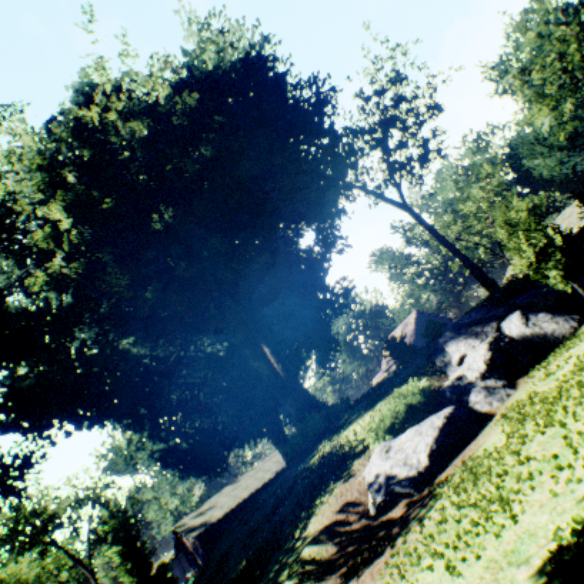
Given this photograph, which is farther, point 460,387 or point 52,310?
point 52,310

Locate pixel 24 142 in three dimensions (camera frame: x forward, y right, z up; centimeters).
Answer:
(2384, -1369, 783)

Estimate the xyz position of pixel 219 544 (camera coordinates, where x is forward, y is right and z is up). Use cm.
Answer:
(2440, -346, -1219)

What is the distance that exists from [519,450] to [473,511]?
68.4 inches

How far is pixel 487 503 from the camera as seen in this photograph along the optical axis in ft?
25.7

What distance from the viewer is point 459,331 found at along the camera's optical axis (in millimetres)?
19001

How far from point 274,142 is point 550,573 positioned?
28.9 m

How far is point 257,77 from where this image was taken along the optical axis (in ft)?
87.8

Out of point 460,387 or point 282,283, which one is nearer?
point 460,387

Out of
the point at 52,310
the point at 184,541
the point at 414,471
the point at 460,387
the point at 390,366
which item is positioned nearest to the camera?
the point at 414,471

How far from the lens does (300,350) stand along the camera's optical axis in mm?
54121

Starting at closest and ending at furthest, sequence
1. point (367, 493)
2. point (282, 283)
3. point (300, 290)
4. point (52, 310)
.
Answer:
1. point (367, 493)
2. point (52, 310)
3. point (282, 283)
4. point (300, 290)

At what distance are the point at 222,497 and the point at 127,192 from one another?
37171 millimetres

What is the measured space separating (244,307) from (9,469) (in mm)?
16074

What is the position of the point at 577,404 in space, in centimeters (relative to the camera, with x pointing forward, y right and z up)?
(875, 552, -214)

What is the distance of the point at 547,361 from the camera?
1503 cm

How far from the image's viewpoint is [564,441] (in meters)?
7.57

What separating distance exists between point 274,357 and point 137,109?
52.7 ft

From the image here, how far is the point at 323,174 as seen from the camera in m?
33.1

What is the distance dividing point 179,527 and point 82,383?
28715mm

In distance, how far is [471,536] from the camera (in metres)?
7.14

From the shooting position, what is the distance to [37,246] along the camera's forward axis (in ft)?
98.4

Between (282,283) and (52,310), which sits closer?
(52,310)
